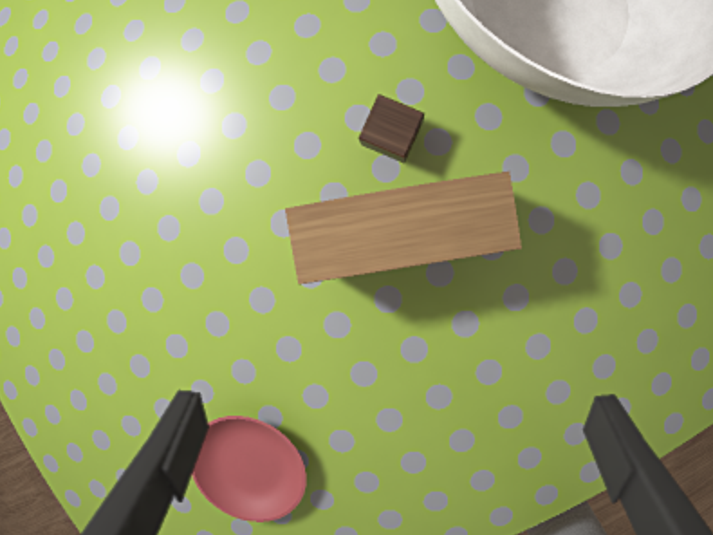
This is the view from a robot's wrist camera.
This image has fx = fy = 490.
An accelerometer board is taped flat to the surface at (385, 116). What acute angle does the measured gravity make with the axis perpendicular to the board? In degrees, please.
About 0°.
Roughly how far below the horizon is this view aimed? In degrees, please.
About 82°.
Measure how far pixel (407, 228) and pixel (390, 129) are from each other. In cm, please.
About 8.9 centimeters.
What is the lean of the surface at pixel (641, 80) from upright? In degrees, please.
About 28°.
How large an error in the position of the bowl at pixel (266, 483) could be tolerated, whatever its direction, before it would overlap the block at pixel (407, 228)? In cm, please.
About 13.7 centimeters.
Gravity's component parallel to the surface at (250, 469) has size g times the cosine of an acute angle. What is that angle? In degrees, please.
About 90°.
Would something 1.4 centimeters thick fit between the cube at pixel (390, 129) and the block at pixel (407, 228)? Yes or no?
Yes.
